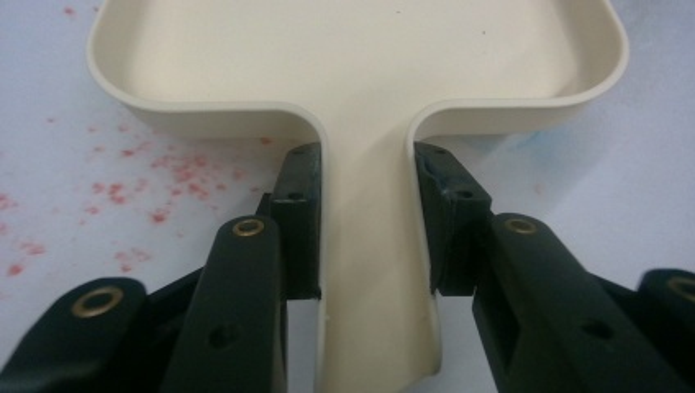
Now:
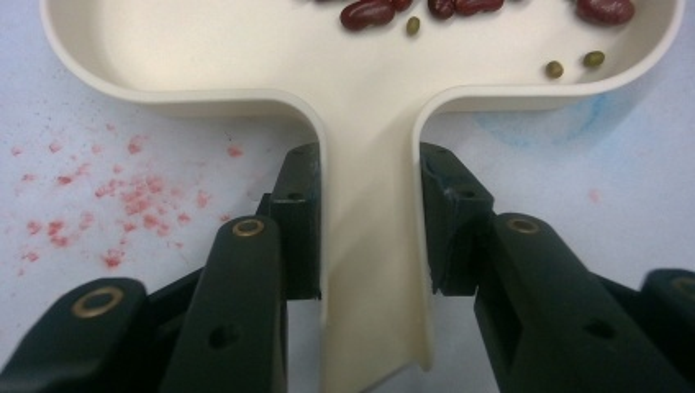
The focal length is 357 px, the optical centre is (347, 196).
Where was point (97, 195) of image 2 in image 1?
[152, 166]
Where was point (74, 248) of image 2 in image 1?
[128, 205]
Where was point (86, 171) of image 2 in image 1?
[145, 147]
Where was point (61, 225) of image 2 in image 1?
[120, 187]
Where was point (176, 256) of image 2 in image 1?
[211, 216]
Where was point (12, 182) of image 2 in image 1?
[84, 152]
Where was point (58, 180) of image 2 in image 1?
[121, 153]
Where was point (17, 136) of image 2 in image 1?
[93, 118]
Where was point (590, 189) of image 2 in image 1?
[534, 184]
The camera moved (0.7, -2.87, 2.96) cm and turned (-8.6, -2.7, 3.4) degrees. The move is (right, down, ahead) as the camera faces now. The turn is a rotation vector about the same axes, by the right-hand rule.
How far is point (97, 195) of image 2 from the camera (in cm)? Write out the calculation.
Same point in image 1: (152, 166)
Lens distortion: small
Corrected for the turn = (152, 166) rotated by (8.6, 2.7, -3.4) degrees = (166, 124)
Disparity in y = 124 − 195 = -71 px
Pixels from centre = 124 − 196 = -72 px
Depth = (focal length × move down − pixels from centre × move ahead) ÷ disparity = (357 × (-2.87) − (-72) × 2.96) ÷ (-71) = (-1024.59 − (-213.12)) ÷ (-71) = -811.47 ÷ (-71) = 11.4 cm
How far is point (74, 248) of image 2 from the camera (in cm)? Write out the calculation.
Same point in image 1: (128, 205)
Lens distortion: small
Corrected for the turn = (128, 205) rotated by (8.6, 2.7, -3.4) degrees = (149, 164)
Disparity in y = 164 − 248 = -84 px
Pixels from centre = 164 − 196 = -32 px
Depth = (focal length × move down − pixels from centre × move ahead) ÷ disparity = (357 × (-2.87) − (-32) × 2.96) ÷ (-84) = (-1024.59 − (-94.72)) ÷ (-84) = -929.87 ÷ (-84) = 11.1 cm
